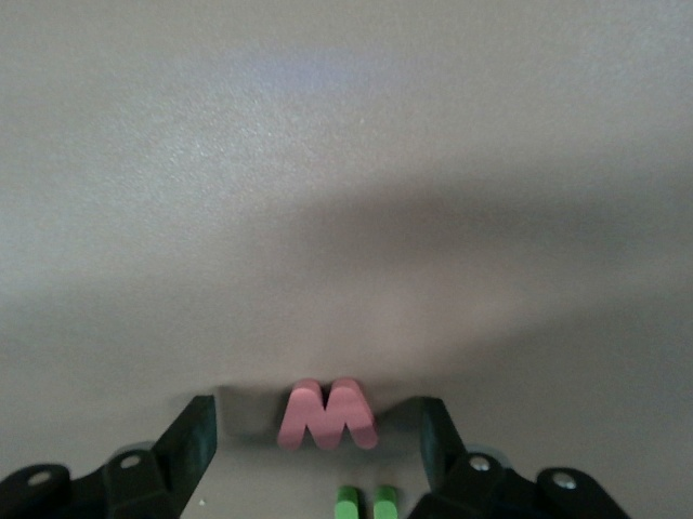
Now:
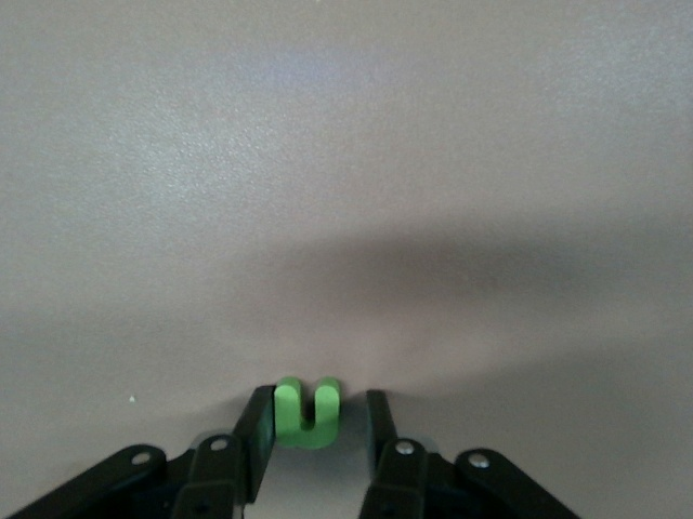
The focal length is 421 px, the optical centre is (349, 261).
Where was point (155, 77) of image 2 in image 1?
[198, 200]
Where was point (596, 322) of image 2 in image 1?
[661, 422]
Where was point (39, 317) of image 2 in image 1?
[106, 429]
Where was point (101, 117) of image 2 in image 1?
[148, 241]
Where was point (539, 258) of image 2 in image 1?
[599, 362]
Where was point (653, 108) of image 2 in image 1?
out of view
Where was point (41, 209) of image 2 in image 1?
[99, 330]
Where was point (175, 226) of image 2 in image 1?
[229, 343]
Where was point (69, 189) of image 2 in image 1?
[124, 311]
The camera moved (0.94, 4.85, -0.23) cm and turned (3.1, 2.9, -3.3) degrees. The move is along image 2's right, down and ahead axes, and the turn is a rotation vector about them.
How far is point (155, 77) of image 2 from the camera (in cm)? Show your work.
Same point in image 1: (198, 200)
Lens distortion: small
Without the rotation = (198, 200) rotated by (-3.1, -2.9, 3.3) degrees = (178, 213)
Shift in y = 213 - 77 = 136 px
Pixels from centre = 213 - 261 = -48 px
Depth = (focal length × move down - pixels from centre × move ahead) / shift = (421 × 4.85 - (-48) × (-0.23)) / 136 = (2041.85 - 11.04) / 136 = 2030.81 / 136 = 14.9 cm
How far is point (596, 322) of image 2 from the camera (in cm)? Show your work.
Same point in image 1: (661, 422)
Lens distortion: small
Without the rotation = (661, 422) rotated by (-3.1, -2.9, 3.3) degrees = (626, 460)
Shift in y = 460 - 322 = 138 px
Pixels from centre = 460 - 261 = 199 px
Depth = (focal length × move down - pixels from centre × move ahead) / shift = (421 × 4.85 - 199 × (-0.23)) / 138 = (2041.85 - (-45.77)) / 138 = 2087.62 / 138 = 15.1 cm
